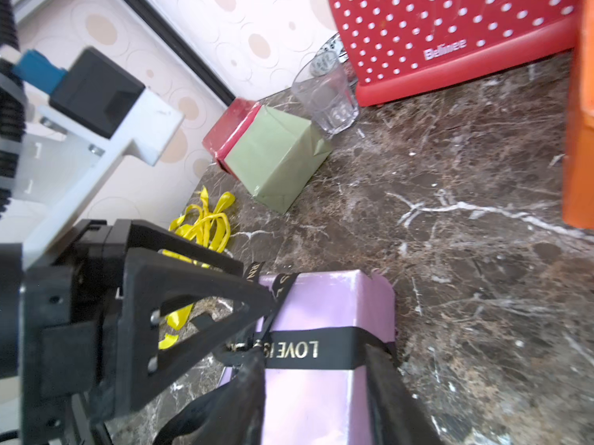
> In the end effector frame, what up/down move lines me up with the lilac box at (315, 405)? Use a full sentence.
In the gripper's frame, the lilac box at (315, 405) sits relative to its pointing line, up or down, at 9.6 cm down.
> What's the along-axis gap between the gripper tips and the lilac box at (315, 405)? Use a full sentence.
In the gripper's forward direction, the gap from the tips to the lilac box at (315, 405) measures 4.1 cm.
